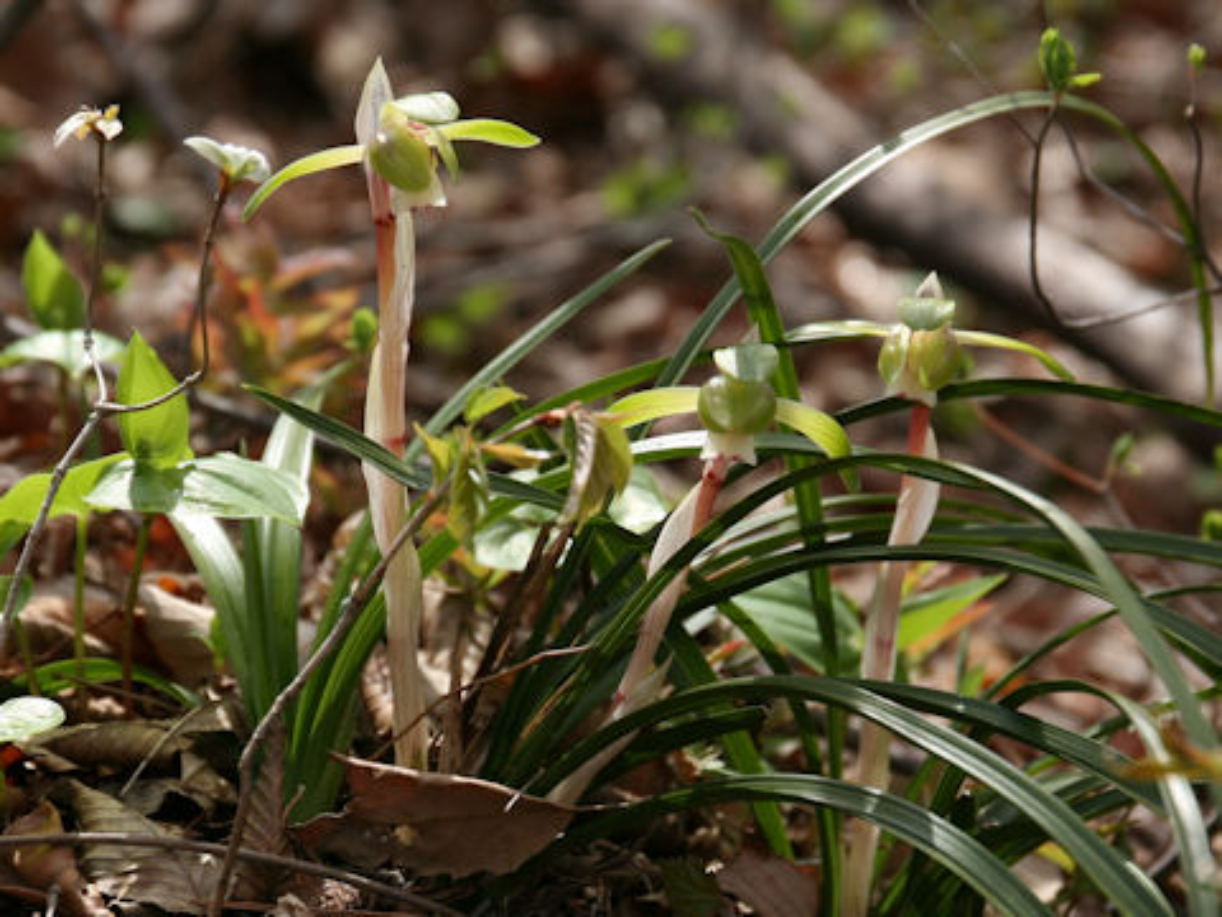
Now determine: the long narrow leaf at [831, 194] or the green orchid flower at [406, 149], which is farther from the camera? The long narrow leaf
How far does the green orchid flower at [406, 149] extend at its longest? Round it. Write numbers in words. Seven centimetres
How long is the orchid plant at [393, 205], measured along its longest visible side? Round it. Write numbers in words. Eighteen centimetres
